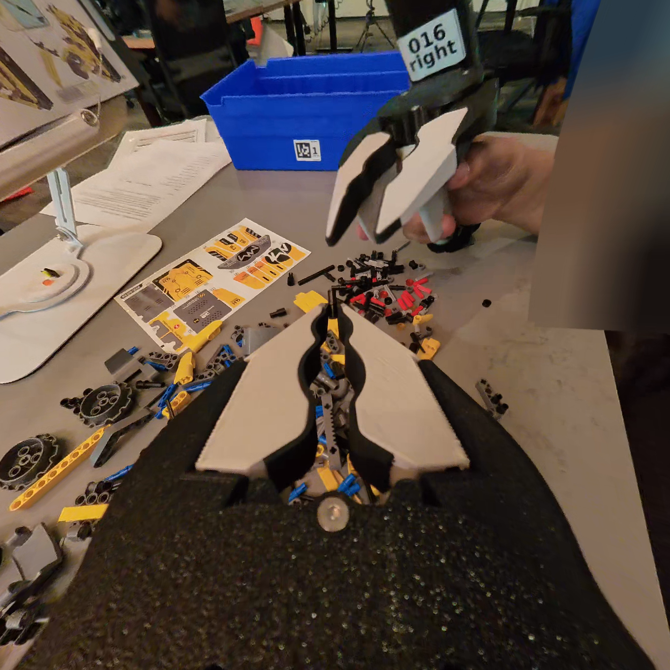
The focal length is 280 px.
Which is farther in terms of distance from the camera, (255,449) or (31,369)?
(31,369)

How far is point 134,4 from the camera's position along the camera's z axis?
5.359ft

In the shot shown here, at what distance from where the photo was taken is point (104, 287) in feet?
1.066

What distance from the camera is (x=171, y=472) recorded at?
0.204 feet

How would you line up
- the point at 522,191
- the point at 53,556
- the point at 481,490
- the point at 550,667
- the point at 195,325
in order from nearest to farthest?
the point at 550,667 < the point at 481,490 < the point at 53,556 < the point at 522,191 < the point at 195,325

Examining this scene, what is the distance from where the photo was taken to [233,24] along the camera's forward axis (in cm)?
201.4

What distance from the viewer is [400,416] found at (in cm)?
7.6

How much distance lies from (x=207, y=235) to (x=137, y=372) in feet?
0.677

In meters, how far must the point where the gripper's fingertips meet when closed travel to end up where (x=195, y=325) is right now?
0.195

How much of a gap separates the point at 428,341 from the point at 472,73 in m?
0.187

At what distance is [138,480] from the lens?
0.061 m

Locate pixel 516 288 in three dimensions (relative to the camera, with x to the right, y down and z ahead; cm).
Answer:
(18.7, -4.8, 28.8)

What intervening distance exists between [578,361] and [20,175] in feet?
1.543

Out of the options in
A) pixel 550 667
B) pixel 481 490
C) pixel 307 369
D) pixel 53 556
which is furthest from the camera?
pixel 53 556

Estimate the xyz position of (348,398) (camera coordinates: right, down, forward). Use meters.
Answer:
(0.011, 0.052, 0.230)

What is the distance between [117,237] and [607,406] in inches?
22.08

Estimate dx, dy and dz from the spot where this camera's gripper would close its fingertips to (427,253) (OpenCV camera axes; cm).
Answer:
(10.8, -8.1, 17.6)

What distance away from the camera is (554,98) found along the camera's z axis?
6.154ft

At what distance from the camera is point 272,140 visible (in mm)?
431

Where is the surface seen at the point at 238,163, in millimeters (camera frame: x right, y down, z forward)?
(-162, -287, 471)

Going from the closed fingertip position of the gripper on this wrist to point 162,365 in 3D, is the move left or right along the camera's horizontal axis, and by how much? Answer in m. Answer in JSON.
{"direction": "left", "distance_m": 0.157}

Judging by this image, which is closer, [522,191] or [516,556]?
[516,556]

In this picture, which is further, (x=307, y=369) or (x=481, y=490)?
(x=307, y=369)

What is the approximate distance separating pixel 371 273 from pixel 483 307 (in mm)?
117

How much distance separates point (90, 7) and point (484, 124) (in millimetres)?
386

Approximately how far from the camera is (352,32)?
4.306m

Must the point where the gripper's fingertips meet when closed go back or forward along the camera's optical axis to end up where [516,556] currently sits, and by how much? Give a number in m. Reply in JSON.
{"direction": "back", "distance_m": 0.106}
